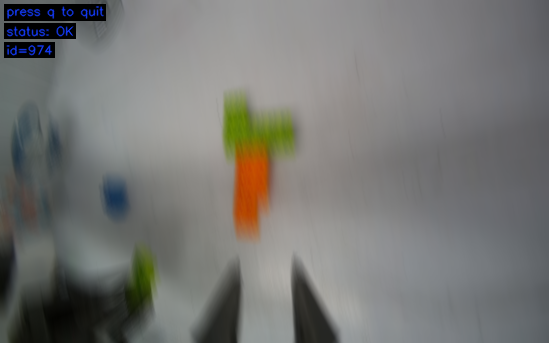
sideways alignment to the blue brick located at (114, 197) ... 0.269 m to the left.
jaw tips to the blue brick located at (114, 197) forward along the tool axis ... 0.214 m.
